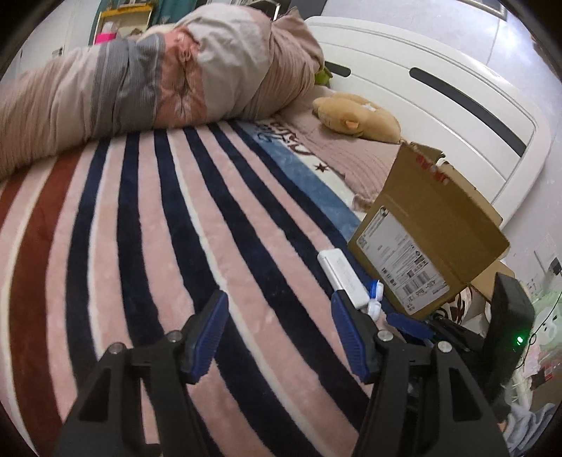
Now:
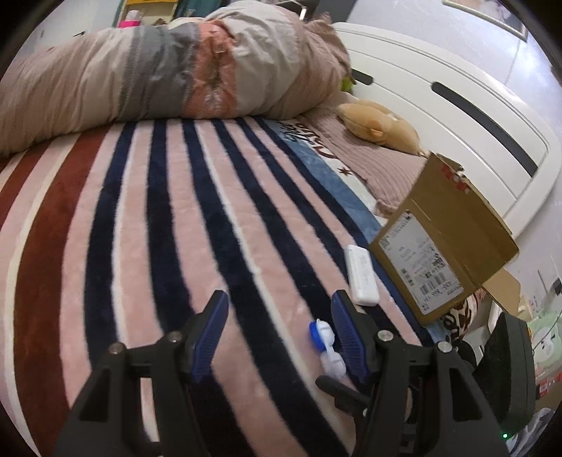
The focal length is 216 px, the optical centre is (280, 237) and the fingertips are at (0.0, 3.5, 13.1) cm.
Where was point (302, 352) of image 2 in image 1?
[271, 362]
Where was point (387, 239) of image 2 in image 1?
[365, 238]
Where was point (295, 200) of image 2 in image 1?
[266, 204]
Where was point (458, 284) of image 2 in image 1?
[443, 283]
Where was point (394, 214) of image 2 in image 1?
[371, 211]
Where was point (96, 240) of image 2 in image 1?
[74, 263]
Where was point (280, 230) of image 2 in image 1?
[248, 237]
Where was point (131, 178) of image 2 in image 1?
[104, 197]
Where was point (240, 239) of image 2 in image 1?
[207, 251]
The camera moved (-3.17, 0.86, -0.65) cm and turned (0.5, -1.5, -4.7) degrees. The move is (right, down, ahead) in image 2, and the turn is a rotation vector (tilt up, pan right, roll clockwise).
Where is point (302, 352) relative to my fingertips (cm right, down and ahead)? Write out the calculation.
Match in image 1: (271, 362)
Lens distortion: too large to triangulate
Estimated depth ≈ 17.2 cm
Right of the camera ≈ 1.9 cm
Down from the camera ≈ 10.2 cm
Offset = (right, down, depth) - fingertips = (1.9, 10.2, 17.2) - (0.0, 3.5, 13.1) = (1.9, 6.7, 4.1) cm
Between the fingers? no
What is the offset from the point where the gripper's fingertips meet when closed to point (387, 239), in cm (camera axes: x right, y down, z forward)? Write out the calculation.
Match in image 1: (365, 238)
Lens distortion: too large to triangulate
Estimated depth ≈ 27.7 cm
Right of the camera ≈ 15.1 cm
Down from the camera ≈ 0.2 cm
Offset = (right, down, depth) - fingertips = (15.1, 0.2, 27.7) - (0.0, 3.5, 13.1) = (15.1, -3.3, 14.6) cm
Between the fingers? no
